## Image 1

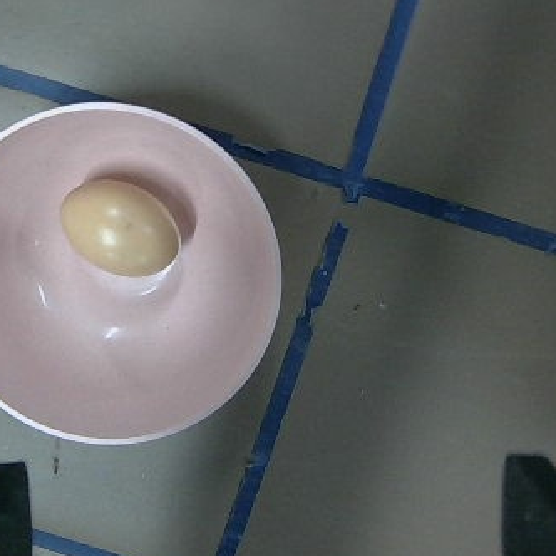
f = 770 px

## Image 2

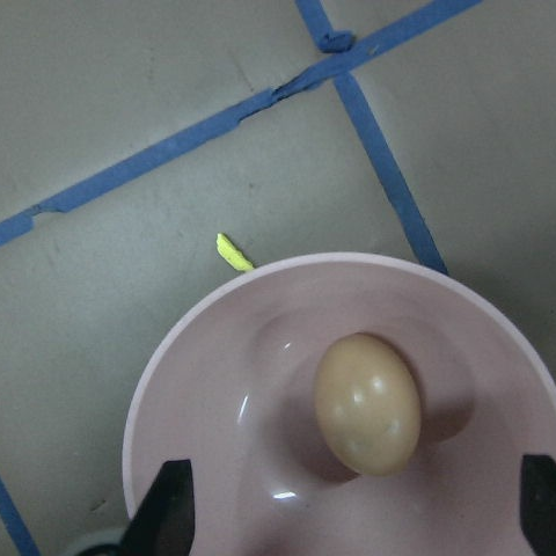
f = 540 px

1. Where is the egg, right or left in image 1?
left
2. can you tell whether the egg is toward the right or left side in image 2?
right
